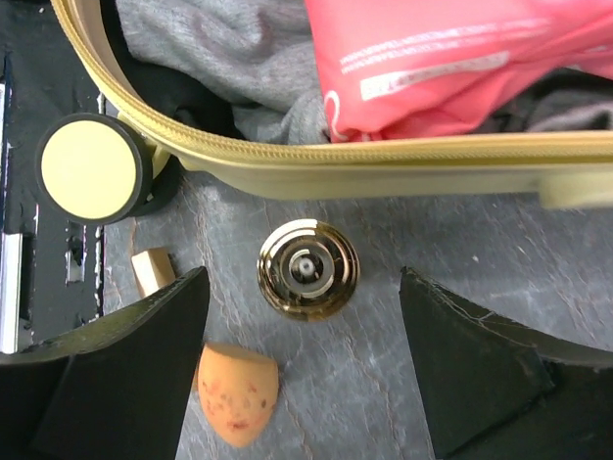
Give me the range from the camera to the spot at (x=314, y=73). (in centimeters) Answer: Somewhere near 14.9 centimeters.
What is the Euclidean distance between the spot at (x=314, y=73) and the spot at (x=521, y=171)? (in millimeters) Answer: ~83 millimeters
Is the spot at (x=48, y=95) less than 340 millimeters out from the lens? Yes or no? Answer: Yes
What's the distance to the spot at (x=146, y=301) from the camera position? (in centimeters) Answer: 10.6 centimeters from the camera.
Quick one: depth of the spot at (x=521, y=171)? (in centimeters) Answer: I'd say 11.9 centimeters.
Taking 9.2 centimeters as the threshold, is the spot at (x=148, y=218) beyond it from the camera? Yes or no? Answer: Yes
